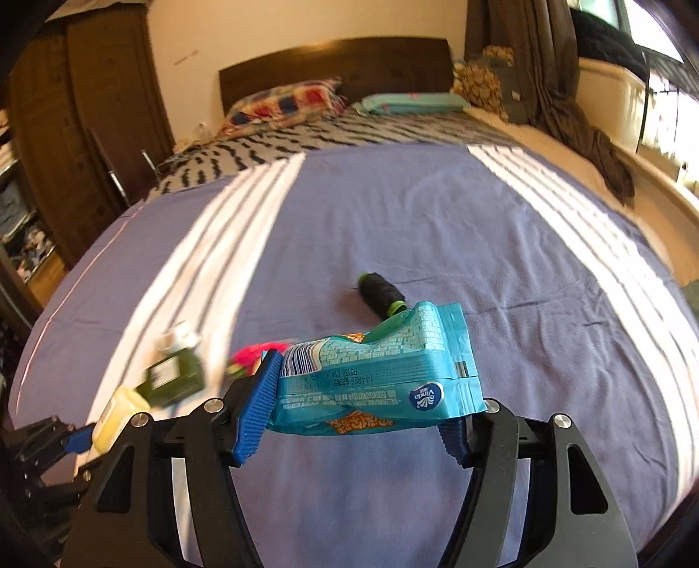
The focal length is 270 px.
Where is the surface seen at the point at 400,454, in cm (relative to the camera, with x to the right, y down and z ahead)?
(3.5, 11.3, 15.5)

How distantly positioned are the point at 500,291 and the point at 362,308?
0.498ft

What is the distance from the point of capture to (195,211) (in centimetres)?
53.4

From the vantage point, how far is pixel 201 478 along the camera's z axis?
0.045 metres

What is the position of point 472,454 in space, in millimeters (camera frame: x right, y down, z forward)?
(35, 48, 60)

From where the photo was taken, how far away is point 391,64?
46.47 inches

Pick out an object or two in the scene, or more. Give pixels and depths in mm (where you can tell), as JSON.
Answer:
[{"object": "wardrobe", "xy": [65, 130]}, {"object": "teal tissue packet", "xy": [379, 371], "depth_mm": 83}, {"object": "black thread spool", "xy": [382, 292]}]

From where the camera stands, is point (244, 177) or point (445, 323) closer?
point (445, 323)

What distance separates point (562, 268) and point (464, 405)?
318 millimetres

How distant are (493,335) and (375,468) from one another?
156 millimetres

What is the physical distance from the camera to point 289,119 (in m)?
1.131

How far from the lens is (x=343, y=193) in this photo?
1.485 feet

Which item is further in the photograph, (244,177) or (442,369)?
(244,177)

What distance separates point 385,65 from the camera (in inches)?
46.83

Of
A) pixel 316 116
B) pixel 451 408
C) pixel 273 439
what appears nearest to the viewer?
pixel 451 408

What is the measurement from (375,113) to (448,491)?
4.479 feet

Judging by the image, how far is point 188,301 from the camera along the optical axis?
0.305 metres

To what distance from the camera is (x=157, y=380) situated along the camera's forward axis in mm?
193
